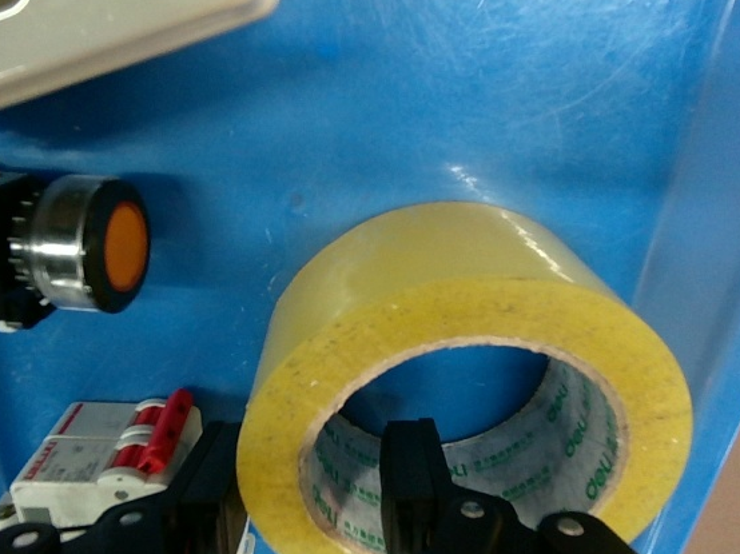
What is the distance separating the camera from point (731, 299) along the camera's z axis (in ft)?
0.46

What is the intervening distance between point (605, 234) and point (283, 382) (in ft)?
0.35

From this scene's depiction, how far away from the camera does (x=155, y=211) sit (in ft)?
0.48

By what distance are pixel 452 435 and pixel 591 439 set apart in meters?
0.06

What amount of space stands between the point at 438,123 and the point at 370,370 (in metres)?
0.07

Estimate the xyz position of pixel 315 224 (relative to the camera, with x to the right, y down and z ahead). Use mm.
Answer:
(-16, -15, 151)

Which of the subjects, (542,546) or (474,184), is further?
(474,184)

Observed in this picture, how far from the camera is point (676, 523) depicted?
0.17 m

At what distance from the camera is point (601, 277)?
16.3cm

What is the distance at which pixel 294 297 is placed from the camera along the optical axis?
14.1 centimetres

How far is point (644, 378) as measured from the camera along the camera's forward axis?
0.11 metres

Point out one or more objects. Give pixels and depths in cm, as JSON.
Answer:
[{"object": "blue tray", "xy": [456, 74], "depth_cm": 13.4}, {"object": "tape", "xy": [482, 327], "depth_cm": 10.4}, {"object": "orange-capped push button", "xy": [68, 244], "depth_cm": 11.6}]

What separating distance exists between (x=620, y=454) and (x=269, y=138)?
0.386ft

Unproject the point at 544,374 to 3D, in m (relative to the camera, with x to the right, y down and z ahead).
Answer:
(0.058, 0.032, 0.175)

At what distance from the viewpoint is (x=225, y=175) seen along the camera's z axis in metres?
0.14

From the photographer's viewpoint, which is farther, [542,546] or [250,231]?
[250,231]

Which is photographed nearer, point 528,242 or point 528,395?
point 528,242

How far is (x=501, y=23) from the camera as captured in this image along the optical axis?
0.13m
